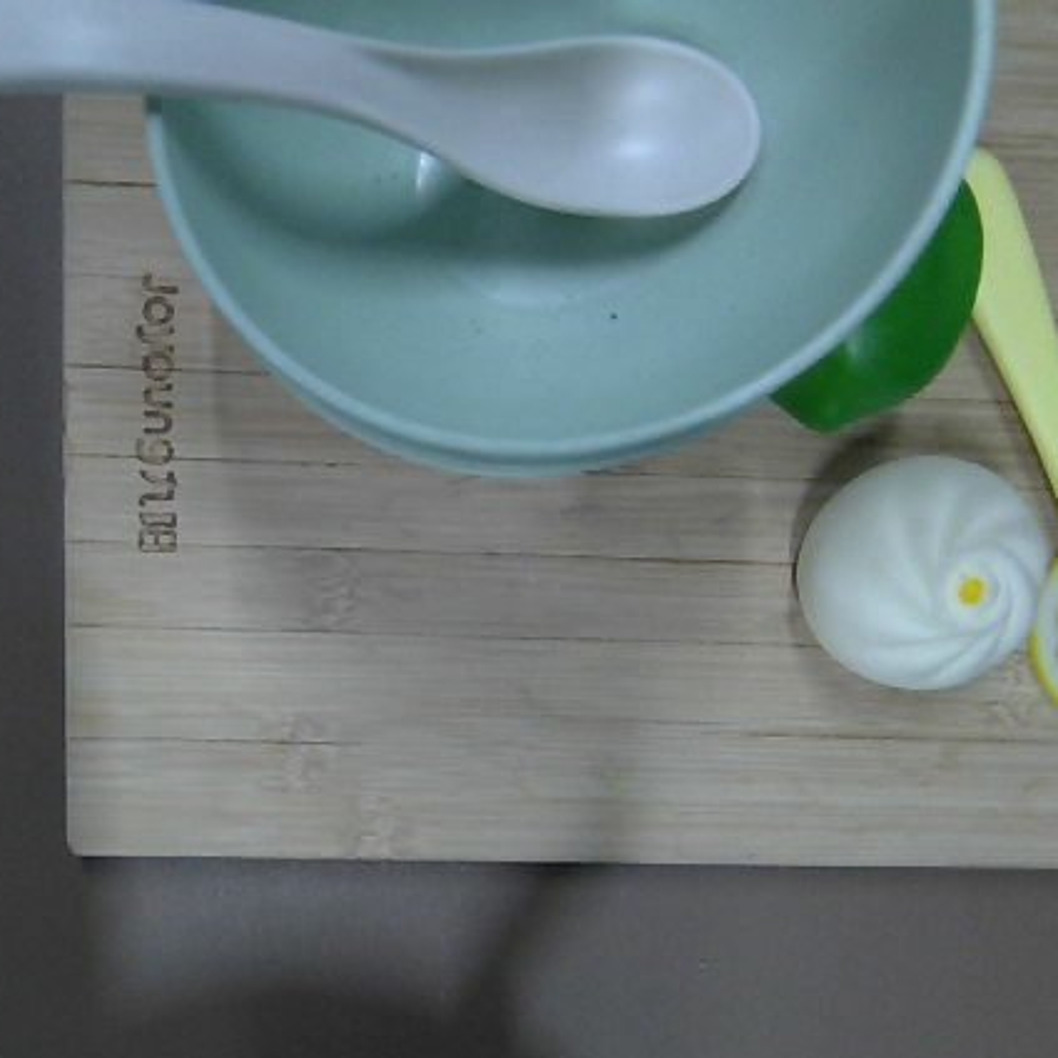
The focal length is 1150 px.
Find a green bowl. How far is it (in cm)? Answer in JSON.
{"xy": [486, 334], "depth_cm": 23.6}
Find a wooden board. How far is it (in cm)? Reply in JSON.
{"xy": [379, 658], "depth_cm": 30.8}
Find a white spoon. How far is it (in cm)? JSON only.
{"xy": [596, 125], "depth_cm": 22.5}
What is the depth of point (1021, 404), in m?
0.299
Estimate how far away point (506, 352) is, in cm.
23.3
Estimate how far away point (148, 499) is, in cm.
29.9
